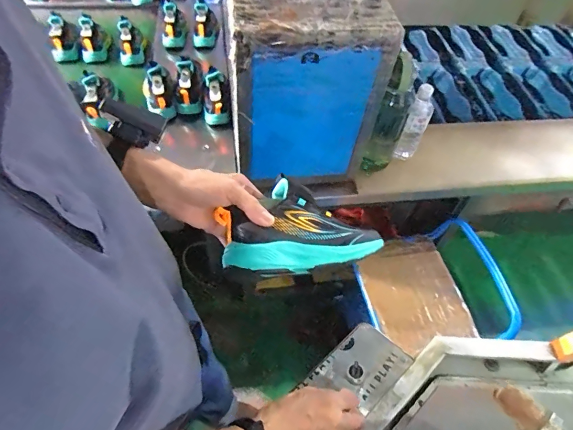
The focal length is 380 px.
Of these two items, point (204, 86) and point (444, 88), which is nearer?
point (204, 86)

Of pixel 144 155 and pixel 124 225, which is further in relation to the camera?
pixel 144 155

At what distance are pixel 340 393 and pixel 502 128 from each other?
0.97m

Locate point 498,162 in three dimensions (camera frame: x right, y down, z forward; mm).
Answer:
(594, -147, 1080)

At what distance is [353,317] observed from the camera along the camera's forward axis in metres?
1.15

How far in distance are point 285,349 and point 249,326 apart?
138mm

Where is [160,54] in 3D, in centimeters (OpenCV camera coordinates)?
(-43.2, -54.6, 131.7)

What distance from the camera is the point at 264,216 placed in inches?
17.35

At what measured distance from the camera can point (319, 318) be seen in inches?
47.22

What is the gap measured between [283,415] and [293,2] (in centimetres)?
71.6

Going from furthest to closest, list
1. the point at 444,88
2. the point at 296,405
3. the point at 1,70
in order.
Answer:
1. the point at 444,88
2. the point at 296,405
3. the point at 1,70

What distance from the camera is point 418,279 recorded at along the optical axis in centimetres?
111.5

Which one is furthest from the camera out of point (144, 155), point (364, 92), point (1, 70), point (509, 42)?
point (509, 42)

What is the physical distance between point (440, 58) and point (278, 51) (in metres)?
1.08

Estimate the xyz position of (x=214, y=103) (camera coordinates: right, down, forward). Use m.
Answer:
(-0.197, -0.303, 1.049)

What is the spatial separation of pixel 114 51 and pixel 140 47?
0.292 ft

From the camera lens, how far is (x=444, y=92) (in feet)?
4.78

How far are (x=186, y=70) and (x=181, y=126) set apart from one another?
16.2 centimetres

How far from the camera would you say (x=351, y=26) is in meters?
0.69

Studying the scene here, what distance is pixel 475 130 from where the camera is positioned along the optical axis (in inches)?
43.54

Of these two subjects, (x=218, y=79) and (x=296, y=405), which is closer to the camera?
(x=296, y=405)

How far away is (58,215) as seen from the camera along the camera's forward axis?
224 mm

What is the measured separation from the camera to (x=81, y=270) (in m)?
0.23
